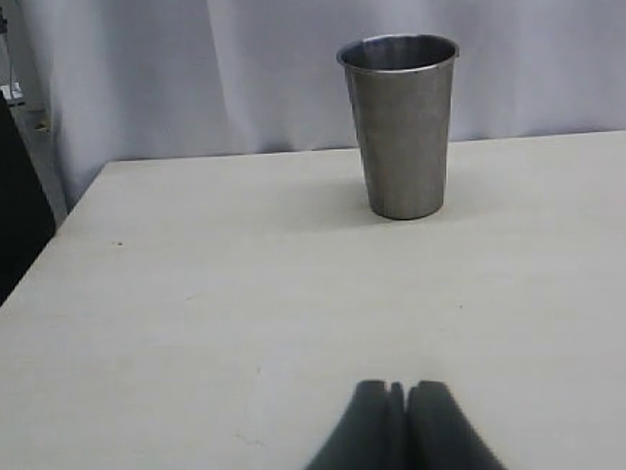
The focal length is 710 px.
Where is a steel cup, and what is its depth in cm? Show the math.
Location: (399, 124)
Edges: (397, 35), (397, 219)
Span in the image = 219 − 35 = 184 px
Real span ≈ 14.5 cm
Distance from the camera = focal length × real span / span in the image = 710 × 14.5 / 184 = 56.0 cm
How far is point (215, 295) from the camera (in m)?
0.49
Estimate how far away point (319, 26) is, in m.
0.63
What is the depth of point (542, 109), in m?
0.69
